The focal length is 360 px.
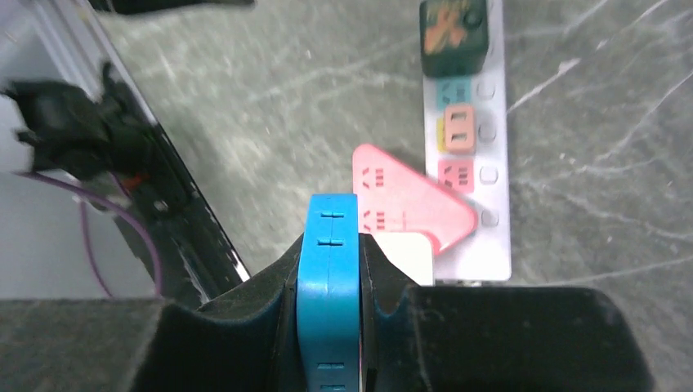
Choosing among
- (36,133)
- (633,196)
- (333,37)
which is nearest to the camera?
(36,133)

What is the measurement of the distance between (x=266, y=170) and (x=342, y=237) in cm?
34.1

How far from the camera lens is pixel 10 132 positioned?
0.999ft

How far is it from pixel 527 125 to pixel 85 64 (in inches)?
22.90

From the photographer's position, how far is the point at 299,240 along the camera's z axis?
12.7 centimetres

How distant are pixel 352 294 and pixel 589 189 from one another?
0.352m

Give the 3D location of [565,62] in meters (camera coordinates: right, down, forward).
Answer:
(0.217, -0.135, 0.360)

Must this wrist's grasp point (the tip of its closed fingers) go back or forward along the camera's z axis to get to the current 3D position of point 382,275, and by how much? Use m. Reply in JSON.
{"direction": "back", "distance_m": 0.054}

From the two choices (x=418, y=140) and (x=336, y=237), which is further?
(x=418, y=140)

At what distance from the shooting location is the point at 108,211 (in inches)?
18.72

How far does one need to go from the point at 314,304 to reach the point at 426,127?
29.7cm

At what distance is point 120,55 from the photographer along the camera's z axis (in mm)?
486

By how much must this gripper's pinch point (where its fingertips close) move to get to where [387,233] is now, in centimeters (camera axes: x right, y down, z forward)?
(3.7, 1.7, 17.0)

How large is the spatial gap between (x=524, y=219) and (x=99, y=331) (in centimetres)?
38.9

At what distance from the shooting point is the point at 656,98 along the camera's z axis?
1.119 ft

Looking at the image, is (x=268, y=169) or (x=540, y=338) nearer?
(x=540, y=338)

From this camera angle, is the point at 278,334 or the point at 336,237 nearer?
the point at 278,334

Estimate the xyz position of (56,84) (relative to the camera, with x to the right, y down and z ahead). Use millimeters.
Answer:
(-292, -108, 346)

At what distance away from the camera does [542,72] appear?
0.365m

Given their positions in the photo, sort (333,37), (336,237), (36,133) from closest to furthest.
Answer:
(336,237) → (36,133) → (333,37)

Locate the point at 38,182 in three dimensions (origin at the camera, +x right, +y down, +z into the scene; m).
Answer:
(-0.452, -0.017, 0.505)

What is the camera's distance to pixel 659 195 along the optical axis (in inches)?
13.33

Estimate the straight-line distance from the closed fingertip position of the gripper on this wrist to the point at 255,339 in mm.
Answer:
89

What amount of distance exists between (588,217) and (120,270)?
0.565 metres

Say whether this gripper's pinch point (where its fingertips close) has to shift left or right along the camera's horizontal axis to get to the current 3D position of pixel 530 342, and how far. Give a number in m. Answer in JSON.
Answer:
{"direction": "right", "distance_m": 0.021}

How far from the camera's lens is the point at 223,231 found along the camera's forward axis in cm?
44.4

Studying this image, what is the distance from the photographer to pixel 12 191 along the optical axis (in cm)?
51.6
